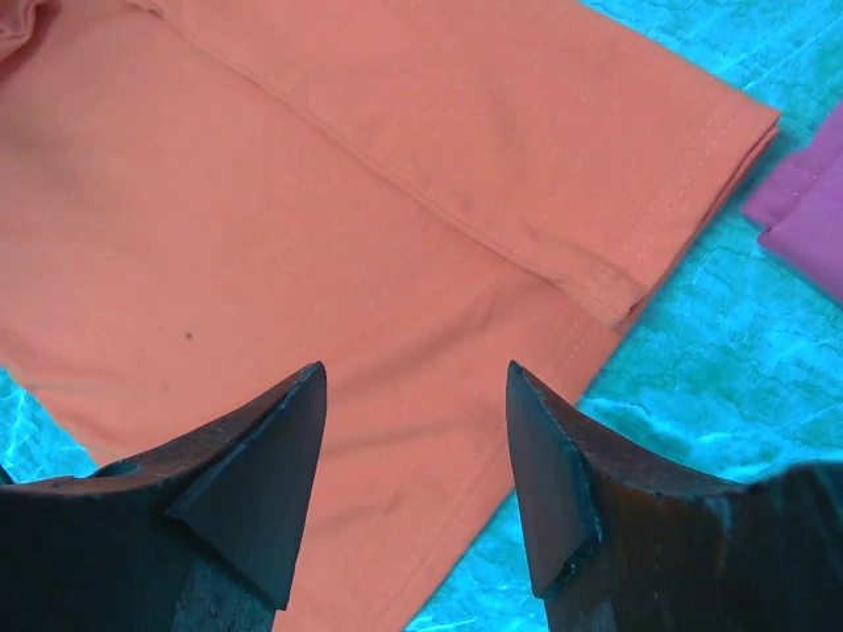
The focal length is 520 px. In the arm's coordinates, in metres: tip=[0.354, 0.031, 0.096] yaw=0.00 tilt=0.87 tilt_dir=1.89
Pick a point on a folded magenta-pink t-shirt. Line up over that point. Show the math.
Folded magenta-pink t-shirt: pixel (804, 198)
Where the gripper would land: (488, 344)
Error right in the image ≈ 0.109 m
Error up in the image ≈ 0.054 m
Image right, in the arm's axes = (cos(yaw), sin(yaw)) = (cos(0.00), sin(0.00)) = (1.000, 0.000)
Image up, in the arm's axes = (-sin(yaw), cos(yaw)) = (0.000, 1.000)
Move = error right × image right + error up × image up = 0.109 × (1.000, 0.000) + 0.054 × (0.000, 1.000) = (0.109, 0.054) m
Target = tip + move = (0.354, 0.031) + (0.109, 0.054) = (0.463, 0.085) m
Distance to move = √(0.109² + 0.054²) = 0.122 m
Lined up already (within 0.02 m)? 0.122 ≥ 0.02, so no
